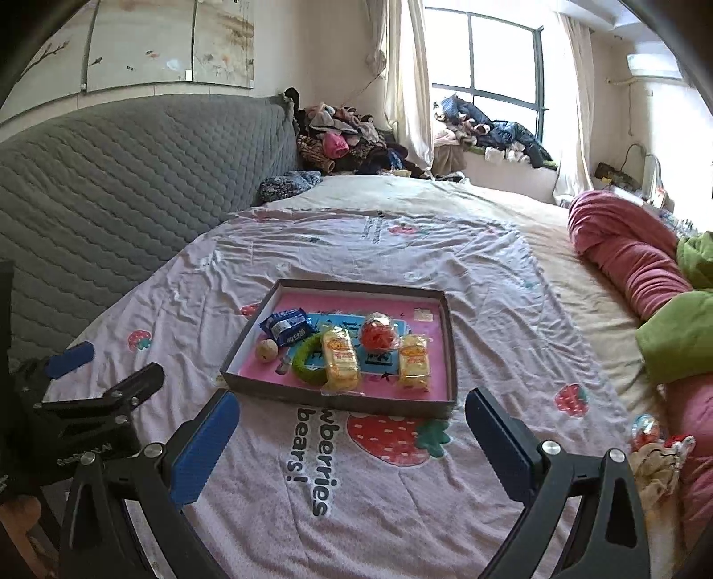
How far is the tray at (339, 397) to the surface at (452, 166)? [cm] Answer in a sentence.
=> The estimated distance from the surface at (452, 166) to the tray at (339, 397) is 262.6 cm.
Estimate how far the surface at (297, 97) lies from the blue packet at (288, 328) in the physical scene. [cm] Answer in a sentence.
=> The surface at (297, 97) lies at a distance from the blue packet at (288, 328) of about 202.8 cm.
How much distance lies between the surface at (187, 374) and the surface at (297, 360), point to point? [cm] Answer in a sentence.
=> The distance of the surface at (187, 374) from the surface at (297, 360) is about 18.1 cm.
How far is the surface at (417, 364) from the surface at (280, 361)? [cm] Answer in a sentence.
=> The estimated distance from the surface at (280, 361) to the surface at (417, 364) is 19.2 cm.
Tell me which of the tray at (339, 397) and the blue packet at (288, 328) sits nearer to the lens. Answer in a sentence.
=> Of the tray at (339, 397) and the blue packet at (288, 328), the one in front from the camera's view is the tray.
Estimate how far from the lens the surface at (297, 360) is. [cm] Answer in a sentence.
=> The surface at (297, 360) sits 35.3 cm from the camera.
